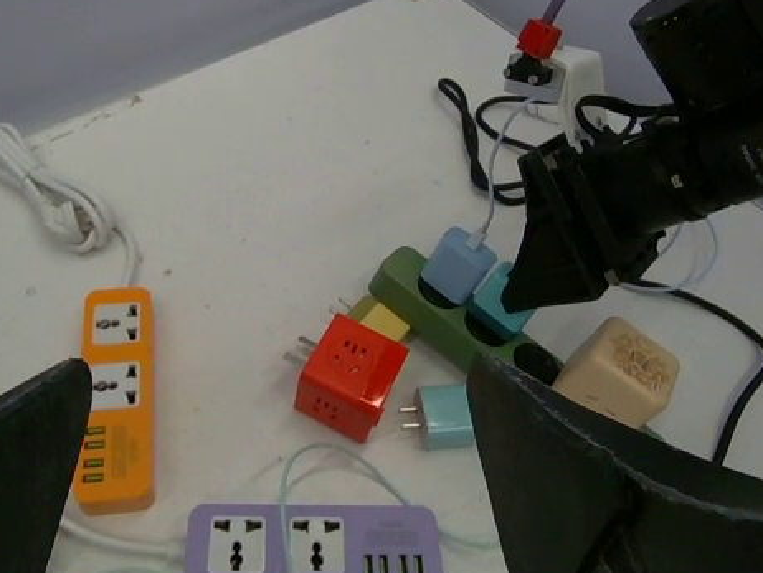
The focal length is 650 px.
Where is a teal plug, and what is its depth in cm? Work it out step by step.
Position in the image: (443, 410)
Opposite edges: (433, 387), (439, 448)
Apparent size = sqrt((439 - 433)**2 + (448 - 387)**2) = 61 px
Actual size ~ 4.3 cm
Distance from the camera = focal length * actual size / apparent size = 650 * 4.3 / 61 = 45.8 cm
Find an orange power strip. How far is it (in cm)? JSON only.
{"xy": [116, 464], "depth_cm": 41.2}
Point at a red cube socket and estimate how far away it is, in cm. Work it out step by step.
Position in the image: (350, 370)
Opposite edges: (325, 425), (372, 331)
Apparent size = sqrt((372 - 325)**2 + (425 - 331)**2) = 105 px
Actual size ~ 7.6 cm
Distance from the camera = focal length * actual size / apparent size = 650 * 7.6 / 105 = 47.0 cm
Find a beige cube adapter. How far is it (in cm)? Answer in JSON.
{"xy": [620, 374], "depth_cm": 41.0}
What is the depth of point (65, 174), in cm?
58.8
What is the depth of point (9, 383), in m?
0.466
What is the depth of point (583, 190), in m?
0.378
